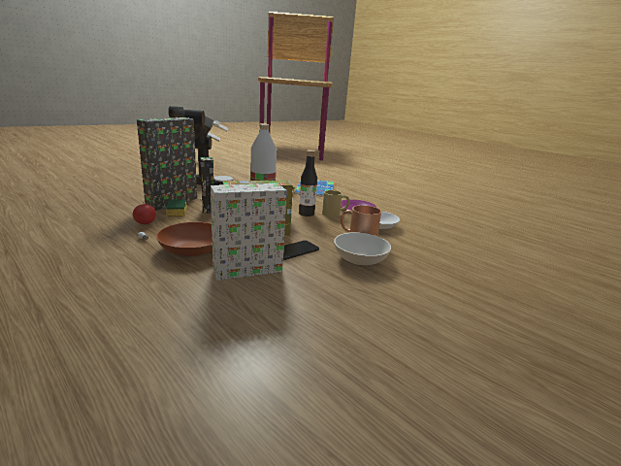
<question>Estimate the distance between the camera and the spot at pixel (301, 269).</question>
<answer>96.1 cm</answer>
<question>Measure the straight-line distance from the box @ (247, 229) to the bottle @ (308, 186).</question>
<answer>48.8 cm</answer>
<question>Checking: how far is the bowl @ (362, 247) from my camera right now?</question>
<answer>108.7 cm</answer>
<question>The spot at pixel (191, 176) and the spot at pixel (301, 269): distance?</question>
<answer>67.6 cm</answer>
